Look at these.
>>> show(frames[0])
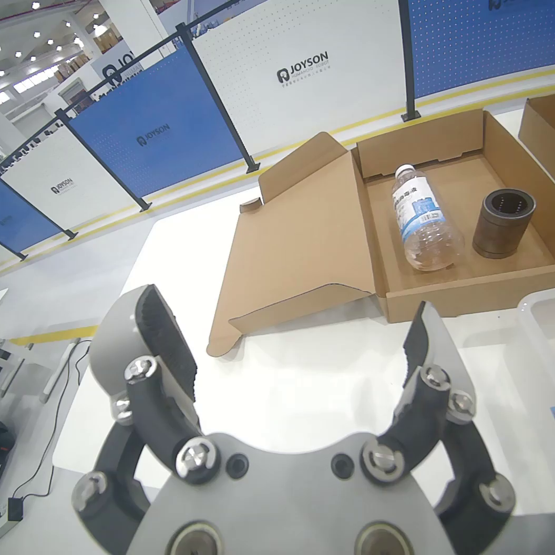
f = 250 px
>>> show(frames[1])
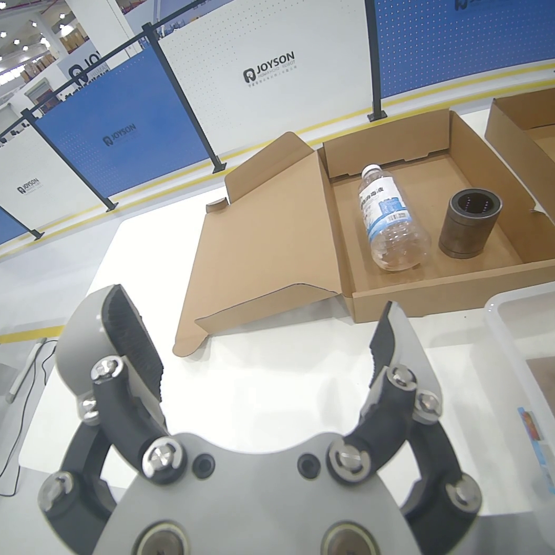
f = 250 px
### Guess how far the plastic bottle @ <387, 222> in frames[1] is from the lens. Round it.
30 cm

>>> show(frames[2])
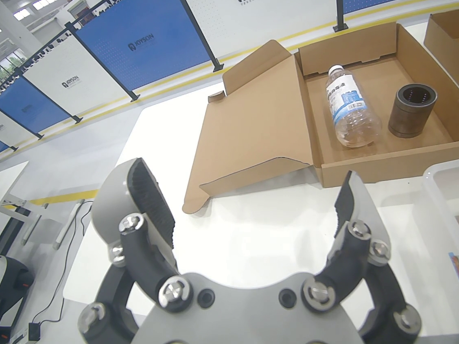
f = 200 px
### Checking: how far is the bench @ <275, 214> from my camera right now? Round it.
32 cm

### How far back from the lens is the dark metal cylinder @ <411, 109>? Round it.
26 cm

